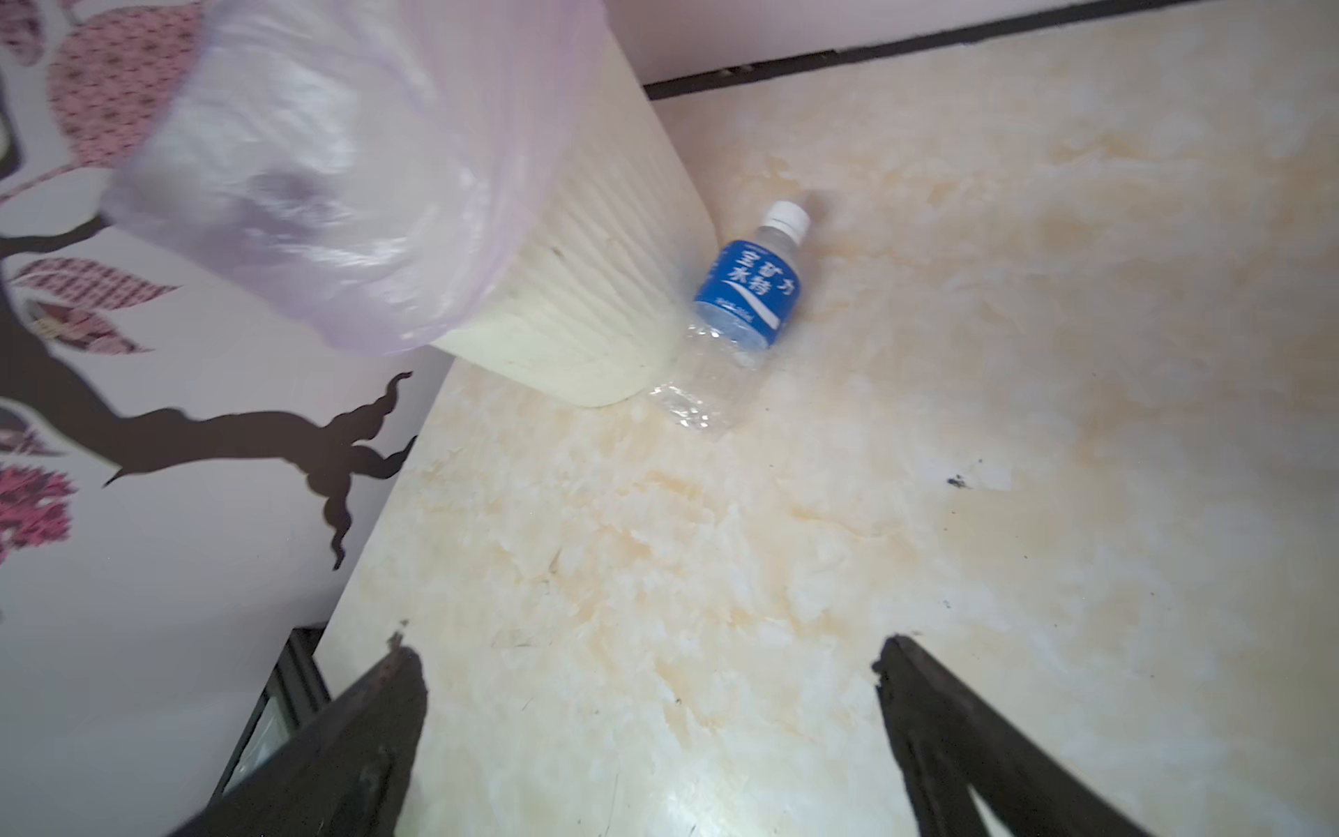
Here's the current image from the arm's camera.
Which way, right or left in the image, would the pink butterfly decal at pixel (x=95, y=335) be shoved if the blue-labelled bottle at pixel (x=746, y=298) were pushed straight into it?
(1) left
(2) right
Answer: 1
Relative to the pink butterfly decal at pixel (x=95, y=335), is the camera's pointing error a leftward one?
(1) no
(2) yes
Answer: 1
